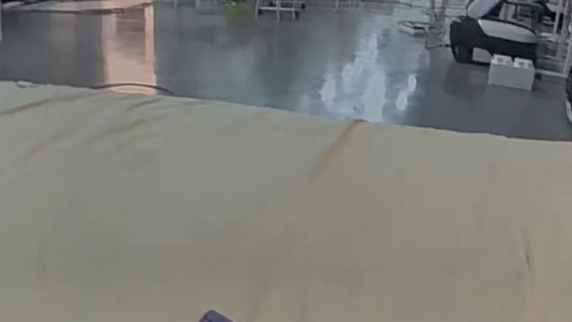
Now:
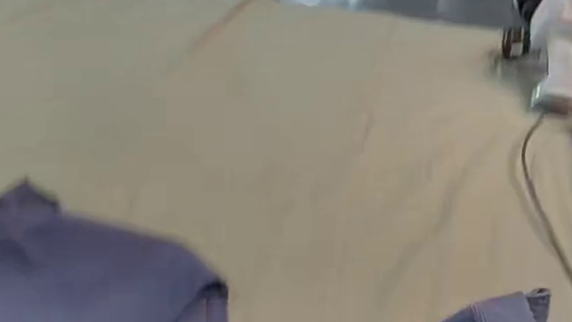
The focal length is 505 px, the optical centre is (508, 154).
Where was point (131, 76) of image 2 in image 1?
[250, 202]
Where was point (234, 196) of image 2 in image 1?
out of view
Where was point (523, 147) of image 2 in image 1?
out of view
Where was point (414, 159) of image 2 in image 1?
out of view
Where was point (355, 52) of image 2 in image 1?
[478, 172]
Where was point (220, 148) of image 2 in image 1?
[380, 278]
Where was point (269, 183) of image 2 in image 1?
[448, 312]
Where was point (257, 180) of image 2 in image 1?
[434, 309]
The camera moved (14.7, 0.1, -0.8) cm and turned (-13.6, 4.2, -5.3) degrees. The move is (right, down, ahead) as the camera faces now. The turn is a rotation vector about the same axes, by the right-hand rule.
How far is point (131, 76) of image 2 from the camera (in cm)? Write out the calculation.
In image 1: (250, 202)
Lens distortion: too large to triangulate
Depth: about 55.2 cm
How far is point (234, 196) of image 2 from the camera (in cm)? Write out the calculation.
In image 1: out of view, so can't triangulate
Depth: about 45.4 cm
